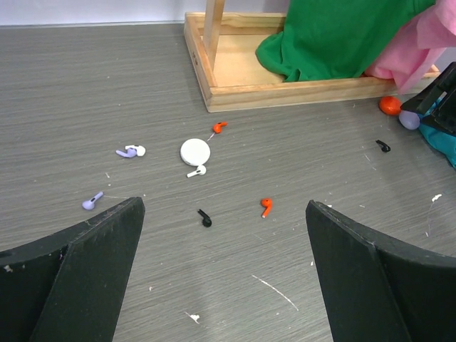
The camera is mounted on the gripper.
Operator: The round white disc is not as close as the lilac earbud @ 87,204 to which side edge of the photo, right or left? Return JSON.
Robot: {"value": "left"}
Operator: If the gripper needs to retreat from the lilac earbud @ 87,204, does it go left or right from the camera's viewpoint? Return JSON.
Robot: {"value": "right"}
